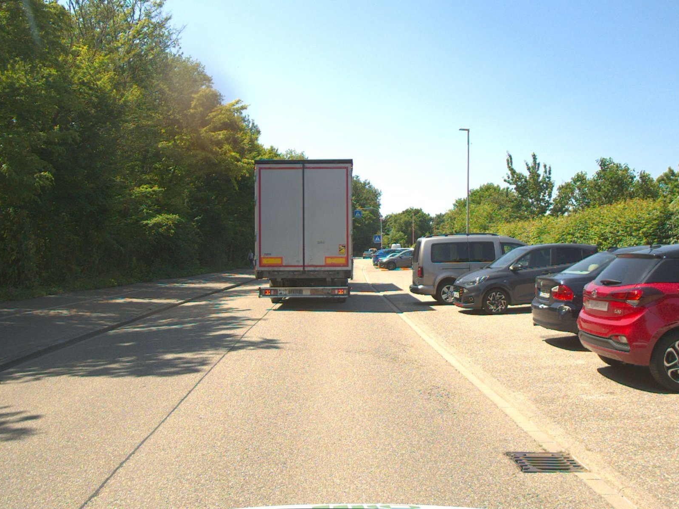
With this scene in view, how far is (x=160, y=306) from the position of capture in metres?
19.5

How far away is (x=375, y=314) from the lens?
16.6m

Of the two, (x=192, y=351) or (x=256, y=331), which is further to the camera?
(x=256, y=331)

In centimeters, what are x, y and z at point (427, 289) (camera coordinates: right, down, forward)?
(242, 92, 1894)

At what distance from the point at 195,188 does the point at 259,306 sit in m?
32.4

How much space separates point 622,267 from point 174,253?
37.7 meters

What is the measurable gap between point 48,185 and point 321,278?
939 centimetres

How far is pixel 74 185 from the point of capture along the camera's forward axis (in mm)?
24888

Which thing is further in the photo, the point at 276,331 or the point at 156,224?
the point at 156,224

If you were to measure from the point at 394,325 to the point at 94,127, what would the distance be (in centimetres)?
1515

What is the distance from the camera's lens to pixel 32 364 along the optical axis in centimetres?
1010

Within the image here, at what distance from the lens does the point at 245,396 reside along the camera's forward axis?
7163 mm

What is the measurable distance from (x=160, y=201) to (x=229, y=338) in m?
27.7

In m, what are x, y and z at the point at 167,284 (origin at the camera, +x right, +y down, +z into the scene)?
(-7.57, 1.28, 30.04)

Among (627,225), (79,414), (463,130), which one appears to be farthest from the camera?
(463,130)

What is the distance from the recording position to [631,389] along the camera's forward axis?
7.32m

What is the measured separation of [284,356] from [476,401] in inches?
137

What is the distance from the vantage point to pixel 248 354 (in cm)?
1006

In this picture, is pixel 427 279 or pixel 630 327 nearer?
pixel 630 327

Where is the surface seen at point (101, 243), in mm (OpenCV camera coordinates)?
(-10678, -454, 30611)

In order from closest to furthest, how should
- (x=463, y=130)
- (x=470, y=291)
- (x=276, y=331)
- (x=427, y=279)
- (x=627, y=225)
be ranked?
(x=276, y=331) → (x=470, y=291) → (x=427, y=279) → (x=627, y=225) → (x=463, y=130)

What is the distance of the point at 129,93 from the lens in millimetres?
25029

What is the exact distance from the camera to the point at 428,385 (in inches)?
311
